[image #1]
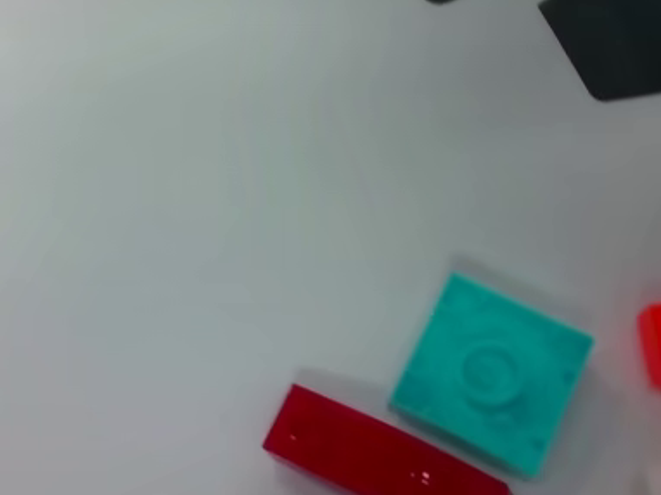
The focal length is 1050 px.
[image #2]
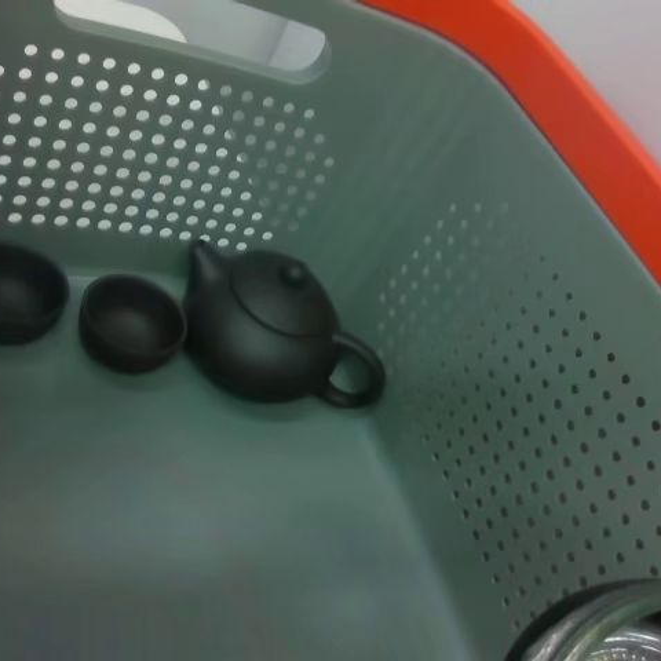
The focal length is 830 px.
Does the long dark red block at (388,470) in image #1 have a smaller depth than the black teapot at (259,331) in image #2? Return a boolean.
true
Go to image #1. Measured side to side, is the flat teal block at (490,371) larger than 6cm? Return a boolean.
false
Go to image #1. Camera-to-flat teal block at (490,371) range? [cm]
21.5cm
